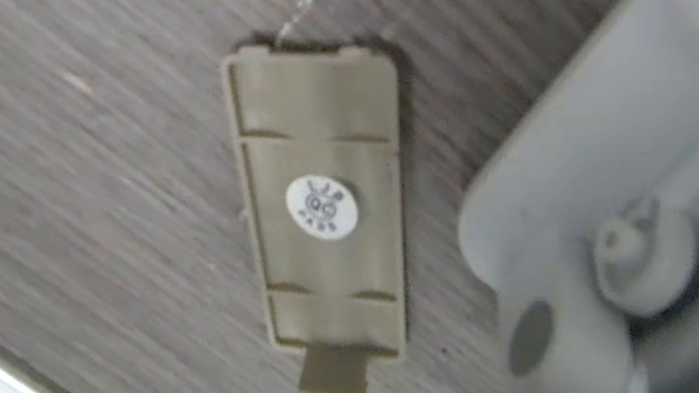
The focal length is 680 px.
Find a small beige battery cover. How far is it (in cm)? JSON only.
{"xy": [311, 105], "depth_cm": 9.5}
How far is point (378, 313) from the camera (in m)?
0.11
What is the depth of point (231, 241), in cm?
11.4
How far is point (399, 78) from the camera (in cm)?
9.1
